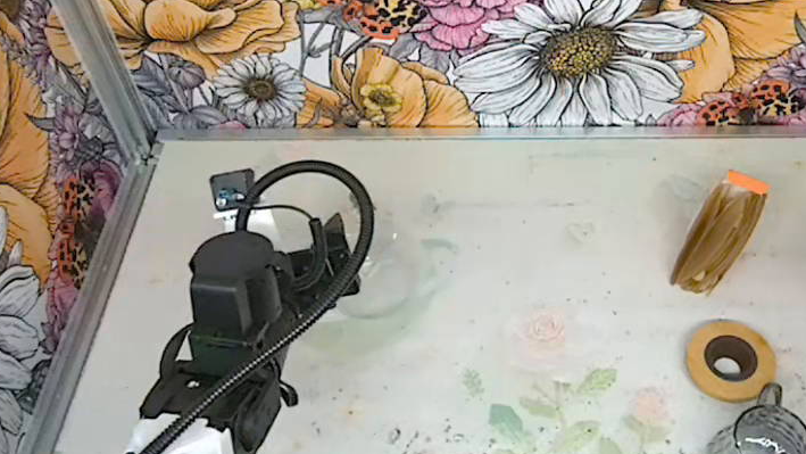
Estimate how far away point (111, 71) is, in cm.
116.9
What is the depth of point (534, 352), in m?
1.014
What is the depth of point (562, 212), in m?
1.166
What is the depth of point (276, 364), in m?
0.679
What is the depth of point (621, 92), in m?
1.242
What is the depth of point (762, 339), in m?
1.006
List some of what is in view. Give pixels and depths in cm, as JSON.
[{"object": "brown coffee filter stack", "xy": [722, 231], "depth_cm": 104.4}]
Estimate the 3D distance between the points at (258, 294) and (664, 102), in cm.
77.3
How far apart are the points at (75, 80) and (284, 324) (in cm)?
62.5
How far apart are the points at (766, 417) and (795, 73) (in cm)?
54.6
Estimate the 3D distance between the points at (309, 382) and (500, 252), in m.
0.288
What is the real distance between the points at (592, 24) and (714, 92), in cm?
22.6
